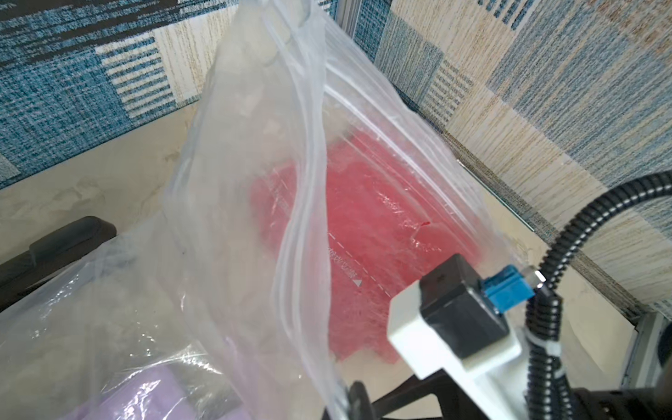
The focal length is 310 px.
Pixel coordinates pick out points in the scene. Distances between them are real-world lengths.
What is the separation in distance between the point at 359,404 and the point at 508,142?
54.6 cm

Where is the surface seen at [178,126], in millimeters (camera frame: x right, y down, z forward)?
(-234, -116, 478)

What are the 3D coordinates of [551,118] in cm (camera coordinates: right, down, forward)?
(32.1, -12.7, 44.6)

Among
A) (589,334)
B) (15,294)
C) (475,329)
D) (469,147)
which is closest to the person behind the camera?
(475,329)

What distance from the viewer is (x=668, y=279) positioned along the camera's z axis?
16.85 inches

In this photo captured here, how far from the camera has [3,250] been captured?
14.17 inches

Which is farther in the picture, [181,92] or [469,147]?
[469,147]

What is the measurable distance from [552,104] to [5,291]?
685 millimetres

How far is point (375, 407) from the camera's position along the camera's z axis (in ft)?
0.738

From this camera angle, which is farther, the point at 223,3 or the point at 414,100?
the point at 414,100

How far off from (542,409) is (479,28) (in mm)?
497

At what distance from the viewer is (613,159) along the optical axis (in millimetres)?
411

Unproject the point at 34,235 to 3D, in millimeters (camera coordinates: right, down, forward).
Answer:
(-349, 28, 373)

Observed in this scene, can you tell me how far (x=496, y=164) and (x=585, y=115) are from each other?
15.5 centimetres

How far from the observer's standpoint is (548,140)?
18.28 inches

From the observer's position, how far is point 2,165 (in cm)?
39.4

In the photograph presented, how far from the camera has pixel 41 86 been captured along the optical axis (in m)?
0.370

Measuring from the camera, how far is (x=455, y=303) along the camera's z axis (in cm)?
12.8

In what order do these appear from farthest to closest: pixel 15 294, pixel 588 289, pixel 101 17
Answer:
pixel 588 289 → pixel 101 17 → pixel 15 294

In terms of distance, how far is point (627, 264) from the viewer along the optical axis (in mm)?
461

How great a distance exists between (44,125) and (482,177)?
67.1 centimetres

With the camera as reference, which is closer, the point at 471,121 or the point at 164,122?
the point at 164,122

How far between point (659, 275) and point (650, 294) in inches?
1.64
